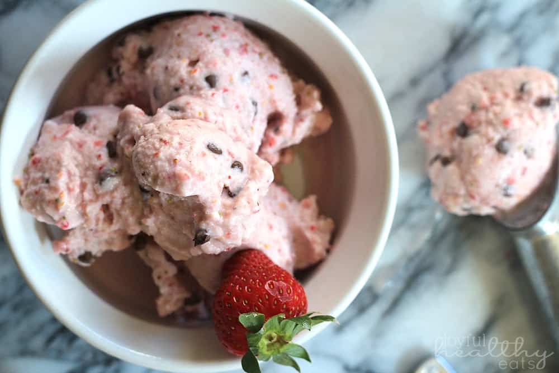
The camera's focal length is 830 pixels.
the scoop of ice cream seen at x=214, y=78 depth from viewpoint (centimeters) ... 27.9
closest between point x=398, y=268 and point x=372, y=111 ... point x=372, y=111
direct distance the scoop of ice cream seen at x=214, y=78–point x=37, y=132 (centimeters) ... 6.4
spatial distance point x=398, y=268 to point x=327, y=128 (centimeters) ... 7.0
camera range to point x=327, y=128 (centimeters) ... 31.8
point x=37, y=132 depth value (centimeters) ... 28.4
